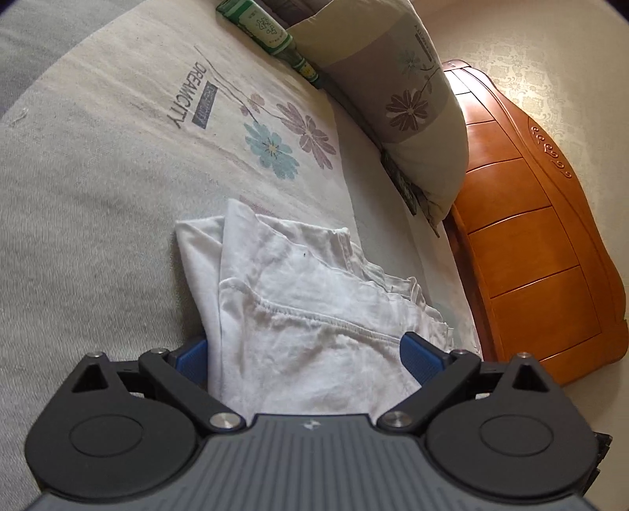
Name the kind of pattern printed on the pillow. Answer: A floral pattern.
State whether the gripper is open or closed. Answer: The gripper is open.
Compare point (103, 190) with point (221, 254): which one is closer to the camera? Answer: Point (103, 190)
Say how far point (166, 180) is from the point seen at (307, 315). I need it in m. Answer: 0.122 m
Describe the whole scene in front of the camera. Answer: A folded white cloth item, possibly a garment, lies on a bed covered with a grey and cream sheet, in front of a dark gripper with blue pads. A pillow and a green and white bottle or tube are near the top of the view. A carved, reddish-brown wooden panel of the bed stands on the right, beside a pale floor or wall.
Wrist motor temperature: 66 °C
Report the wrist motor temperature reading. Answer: 66 °C
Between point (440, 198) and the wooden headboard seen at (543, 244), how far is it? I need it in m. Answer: 0.474 m
